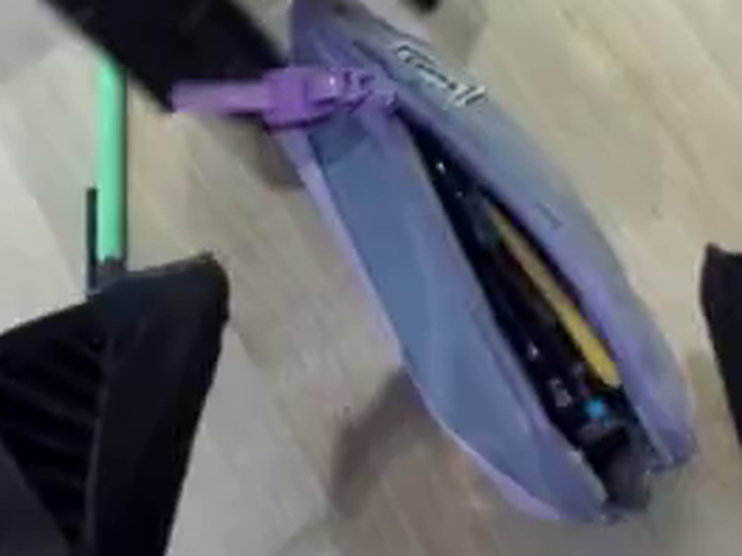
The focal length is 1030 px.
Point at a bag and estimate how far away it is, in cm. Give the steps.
Position in the image: (540, 359)
Edges: (384, 317), (558, 173)
Size in the image = sqrt((558 - 384)**2 + (317 - 173)**2) = 226 px
True size ~ 7.4 cm
Distance = focal length * true size / size in the image = 1030 * 7.4 / 226 = 33.7 cm
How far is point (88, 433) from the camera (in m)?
0.137
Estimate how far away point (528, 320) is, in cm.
34.1
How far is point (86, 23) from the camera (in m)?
0.313
